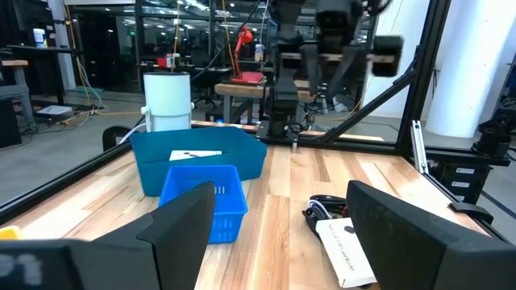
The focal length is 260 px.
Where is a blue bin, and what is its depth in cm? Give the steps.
Pixel: (251, 154)
Edges: (137, 165), (265, 155)
Size in pixels = sqrt((265 - 137)^2 + (165 - 155)^2) = 128 px
Actual size ≈ 24.3 cm
Depth = focal length * actual size / size in pixels = 260 * 24.3 / 128 = 49.4 cm
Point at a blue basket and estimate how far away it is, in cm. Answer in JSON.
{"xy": [185, 176], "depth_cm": 45.4}
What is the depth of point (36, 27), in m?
3.405
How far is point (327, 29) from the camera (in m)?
0.396
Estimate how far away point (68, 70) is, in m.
4.404
